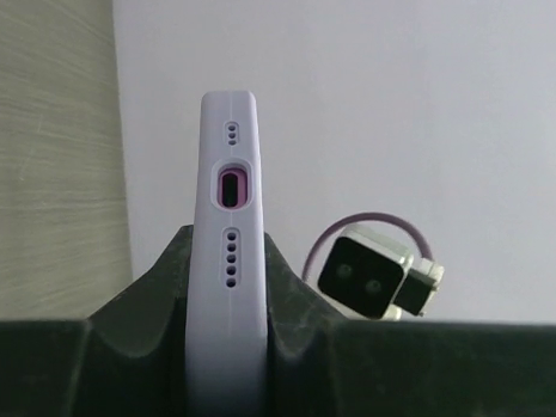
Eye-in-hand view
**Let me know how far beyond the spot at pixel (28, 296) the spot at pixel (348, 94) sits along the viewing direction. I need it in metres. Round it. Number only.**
0.27

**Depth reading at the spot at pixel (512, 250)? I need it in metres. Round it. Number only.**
0.80

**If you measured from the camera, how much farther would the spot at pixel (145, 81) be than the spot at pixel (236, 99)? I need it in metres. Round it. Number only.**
0.72

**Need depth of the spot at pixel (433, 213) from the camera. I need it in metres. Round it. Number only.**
0.81

